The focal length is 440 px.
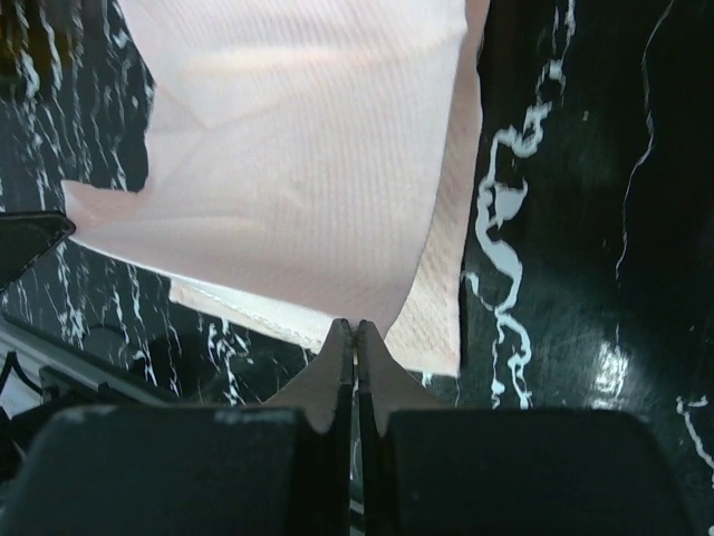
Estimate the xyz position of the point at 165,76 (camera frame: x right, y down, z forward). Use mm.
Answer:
(-138, -138, 305)

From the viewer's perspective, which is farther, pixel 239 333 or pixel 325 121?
pixel 239 333

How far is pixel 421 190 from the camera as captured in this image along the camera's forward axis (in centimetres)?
22.5

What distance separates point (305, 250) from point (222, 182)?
85 millimetres

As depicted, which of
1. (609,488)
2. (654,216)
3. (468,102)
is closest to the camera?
(609,488)

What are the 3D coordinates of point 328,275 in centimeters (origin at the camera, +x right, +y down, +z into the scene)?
(-1.9, 0.1, 25.3)

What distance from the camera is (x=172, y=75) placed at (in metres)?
0.30

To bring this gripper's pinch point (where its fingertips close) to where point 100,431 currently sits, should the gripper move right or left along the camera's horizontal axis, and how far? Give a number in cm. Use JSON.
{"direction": "left", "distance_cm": 1.8}

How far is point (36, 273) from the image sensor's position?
1.699 feet

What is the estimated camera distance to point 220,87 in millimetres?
284

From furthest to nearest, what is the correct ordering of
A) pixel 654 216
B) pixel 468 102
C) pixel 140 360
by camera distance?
pixel 140 360 → pixel 468 102 → pixel 654 216

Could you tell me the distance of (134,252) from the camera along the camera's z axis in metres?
0.27

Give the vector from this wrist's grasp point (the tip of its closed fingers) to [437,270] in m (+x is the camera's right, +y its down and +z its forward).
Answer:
(0.043, -0.020, 0.086)

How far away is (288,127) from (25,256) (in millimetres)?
174

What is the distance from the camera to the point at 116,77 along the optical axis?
1.161 ft

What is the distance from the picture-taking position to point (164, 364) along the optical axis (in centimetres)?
40.6

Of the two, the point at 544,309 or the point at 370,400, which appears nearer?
the point at 370,400

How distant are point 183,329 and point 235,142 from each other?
17.7cm

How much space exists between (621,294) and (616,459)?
18.8cm

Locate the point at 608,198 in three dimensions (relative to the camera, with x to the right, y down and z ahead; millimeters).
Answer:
(107, -32, 187)

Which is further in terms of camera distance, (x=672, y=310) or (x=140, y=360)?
(x=140, y=360)

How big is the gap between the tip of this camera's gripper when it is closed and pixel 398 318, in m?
0.11

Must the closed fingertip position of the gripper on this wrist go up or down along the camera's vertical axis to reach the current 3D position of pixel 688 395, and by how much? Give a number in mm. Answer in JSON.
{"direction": "down", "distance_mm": 34}

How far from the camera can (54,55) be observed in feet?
1.30

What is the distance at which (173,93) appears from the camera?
1.016 feet

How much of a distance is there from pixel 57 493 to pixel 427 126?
21.3cm

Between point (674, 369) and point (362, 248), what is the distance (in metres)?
0.16
